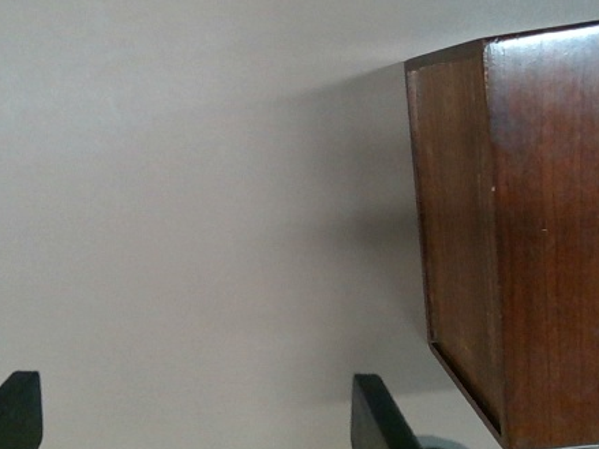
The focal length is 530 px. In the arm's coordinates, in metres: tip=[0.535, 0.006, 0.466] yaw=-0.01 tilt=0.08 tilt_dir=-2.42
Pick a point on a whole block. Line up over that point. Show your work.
Whole block: pixel (535, 127)
Going straight down, the gripper lands at: (244, 199)
Offset right in the image ≈ 0.228 m
Offset up in the image ≈ 0.080 m
Image right, in the arm's axes = (cos(yaw), sin(yaw)) = (cos(-0.01), sin(-0.01)) = (1.000, -0.010)
Image up, in the arm's axes = (-sin(yaw), cos(yaw)) = (0.010, 1.000)
Move = offset right × image right + offset up × image up = 0.228 × (1.000, -0.010) + 0.080 × (0.010, 1.000) = (0.229, 0.078) m
Goal = tip + move = (0.535, 0.006) + (0.229, 0.078) = (0.764, 0.084) m
Distance to move = √(0.229² + 0.078²) = 0.242 m
Lined up to begin with (within 0.02 m)? 0.242 ≥ 0.02, so no
